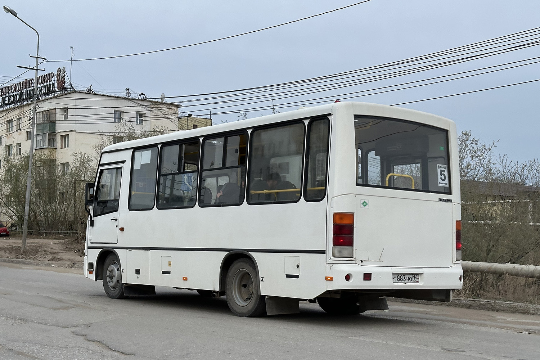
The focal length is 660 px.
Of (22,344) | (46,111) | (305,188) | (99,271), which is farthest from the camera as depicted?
(46,111)

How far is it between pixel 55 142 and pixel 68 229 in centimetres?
1517

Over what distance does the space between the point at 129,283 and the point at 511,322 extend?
6.75 metres

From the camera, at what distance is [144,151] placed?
40.7ft

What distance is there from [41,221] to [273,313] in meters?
44.0

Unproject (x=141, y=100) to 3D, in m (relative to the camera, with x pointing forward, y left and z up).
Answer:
(64.12, 12.54, 7.76)

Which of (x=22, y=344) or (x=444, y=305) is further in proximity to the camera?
(x=444, y=305)

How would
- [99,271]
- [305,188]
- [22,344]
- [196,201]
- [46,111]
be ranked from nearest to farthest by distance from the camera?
1. [22,344]
2. [305,188]
3. [196,201]
4. [99,271]
5. [46,111]

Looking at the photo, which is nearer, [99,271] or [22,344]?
[22,344]

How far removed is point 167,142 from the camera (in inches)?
462

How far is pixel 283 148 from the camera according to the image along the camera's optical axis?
9.43 m

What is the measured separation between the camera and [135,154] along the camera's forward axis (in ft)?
41.7

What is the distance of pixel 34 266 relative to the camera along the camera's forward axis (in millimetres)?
24141

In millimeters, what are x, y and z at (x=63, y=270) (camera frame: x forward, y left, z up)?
(22094, 6963, -3060)

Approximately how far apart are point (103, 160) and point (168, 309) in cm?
405

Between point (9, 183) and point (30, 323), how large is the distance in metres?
46.5

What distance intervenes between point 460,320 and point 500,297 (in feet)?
7.50

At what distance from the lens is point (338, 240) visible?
8.44 metres

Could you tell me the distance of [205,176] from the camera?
35.2ft

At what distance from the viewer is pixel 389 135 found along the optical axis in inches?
364

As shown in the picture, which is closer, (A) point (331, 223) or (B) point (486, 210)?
(A) point (331, 223)

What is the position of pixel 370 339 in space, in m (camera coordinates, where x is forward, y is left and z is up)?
(7.74, -1.19, -1.88)

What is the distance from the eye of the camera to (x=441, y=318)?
10453mm
